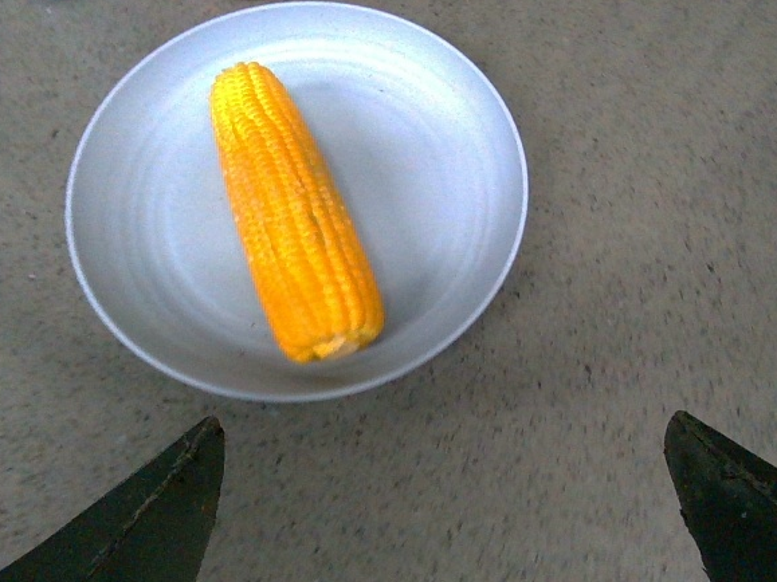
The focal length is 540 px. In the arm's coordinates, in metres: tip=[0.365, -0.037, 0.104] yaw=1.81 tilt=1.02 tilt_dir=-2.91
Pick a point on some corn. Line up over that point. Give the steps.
Corn: pixel (313, 279)
Where the gripper would land: (407, 524)
Offset right in the picture ≈ -0.042 m
Offset up in the picture ≈ 0.089 m
Picture right, in the arm's axes = (cos(yaw), sin(yaw)) = (cos(1.81), sin(1.81)) = (-0.237, 0.972)
Picture up, in the arm's axes = (-sin(yaw), cos(yaw)) = (-0.972, -0.237)
Move = offset right × picture right + offset up × picture up = -0.042 × (-0.237, 0.972) + 0.089 × (-0.972, -0.237) = (-0.077, -0.062) m
New position = tip + move = (0.365, -0.037) + (-0.077, -0.062) = (0.288, -0.099) m
Length of the move = √((-0.077)² + (-0.062)²) = 0.099 m
Lined up before moving (within 0.02 m)? 0.099 ≥ 0.02, so no
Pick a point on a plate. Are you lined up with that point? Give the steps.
Plate: pixel (415, 132)
Where the gripper would land: (407, 524)
Offset right in the picture ≈ 0.002 m
Offset up in the picture ≈ 0.200 m
Picture right, in the arm's axes = (cos(yaw), sin(yaw)) = (cos(1.81), sin(1.81)) = (-0.237, 0.972)
Picture up, in the arm's axes = (-sin(yaw), cos(yaw)) = (-0.972, -0.237)
Move = offset right × picture right + offset up × picture up = 0.002 × (-0.237, 0.972) + 0.200 × (-0.972, -0.237) = (-0.195, -0.045) m
New position = tip + move = (0.365, -0.037) + (-0.195, -0.045) = (0.170, -0.082) m
Length of the move = √((-0.195)² + (-0.045)²) = 0.200 m
Lined up (within 0.02 m)? 0.200 ≥ 0.02, so no
